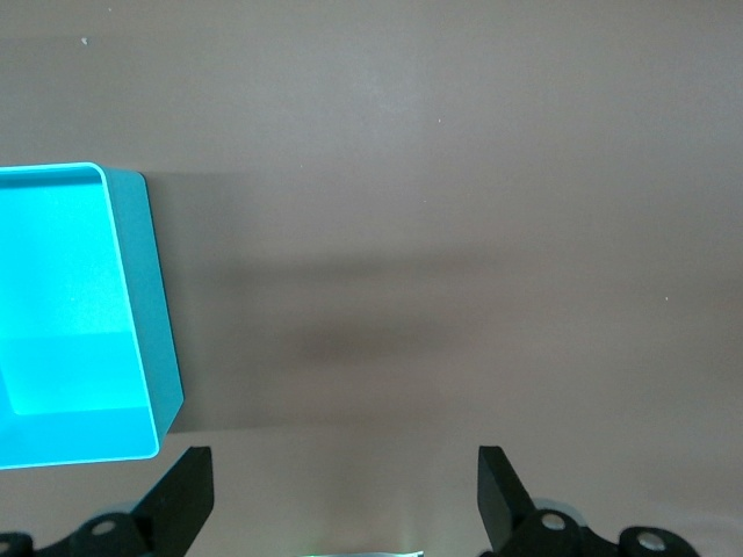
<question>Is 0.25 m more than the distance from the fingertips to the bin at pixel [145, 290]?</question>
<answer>No</answer>
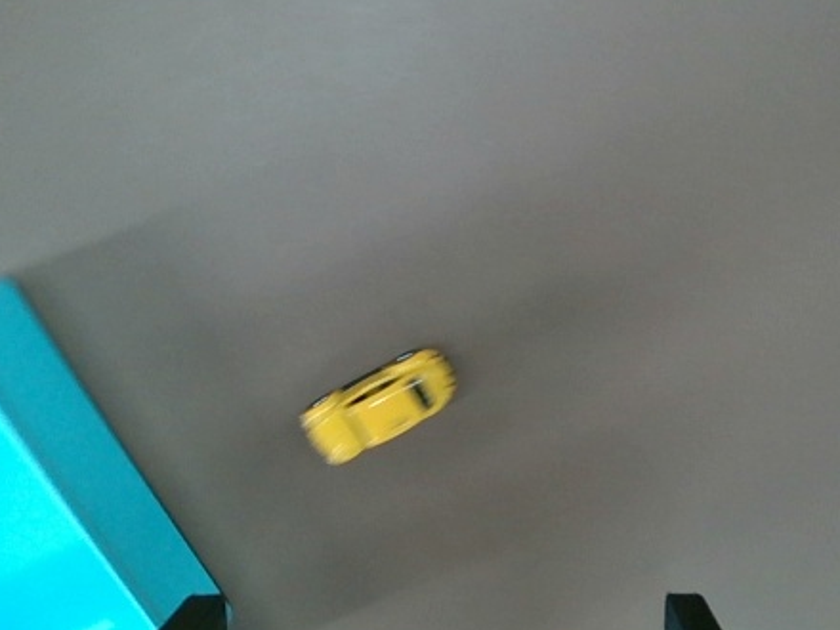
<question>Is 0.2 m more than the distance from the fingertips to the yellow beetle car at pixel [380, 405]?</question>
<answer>No</answer>
